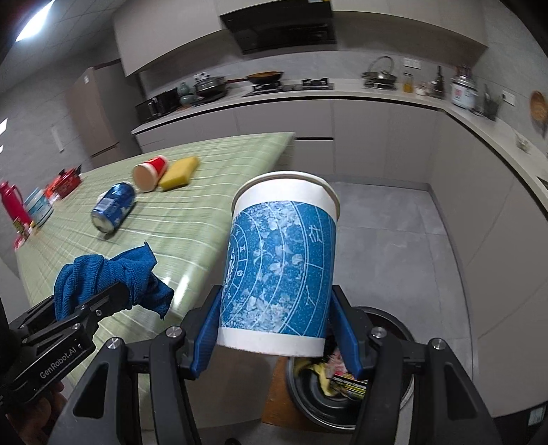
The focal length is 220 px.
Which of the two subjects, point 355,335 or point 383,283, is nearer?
point 355,335

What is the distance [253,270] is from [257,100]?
5.596ft

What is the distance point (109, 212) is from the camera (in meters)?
0.33

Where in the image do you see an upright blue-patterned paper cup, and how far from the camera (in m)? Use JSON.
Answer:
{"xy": [281, 262], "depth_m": 0.086}

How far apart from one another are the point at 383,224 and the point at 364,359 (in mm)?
1514

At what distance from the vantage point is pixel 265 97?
1.45m

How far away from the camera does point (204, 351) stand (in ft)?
0.23

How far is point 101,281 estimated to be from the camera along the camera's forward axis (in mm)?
124

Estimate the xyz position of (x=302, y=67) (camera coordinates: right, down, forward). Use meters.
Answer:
(0.262, -1.453, 1.623)

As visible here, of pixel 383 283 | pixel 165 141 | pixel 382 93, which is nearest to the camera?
pixel 383 283

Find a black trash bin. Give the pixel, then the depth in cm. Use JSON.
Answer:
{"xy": [311, 393], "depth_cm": 41.7}

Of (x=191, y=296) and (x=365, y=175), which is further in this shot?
(x=365, y=175)

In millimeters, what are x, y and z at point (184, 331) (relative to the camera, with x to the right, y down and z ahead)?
(-36, 43, 72)

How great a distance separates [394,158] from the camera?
1.48m

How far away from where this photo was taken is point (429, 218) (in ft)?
4.39

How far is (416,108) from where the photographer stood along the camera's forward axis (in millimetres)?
1132

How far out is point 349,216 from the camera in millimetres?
1498

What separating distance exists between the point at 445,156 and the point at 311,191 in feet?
5.41

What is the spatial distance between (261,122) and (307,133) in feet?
1.23
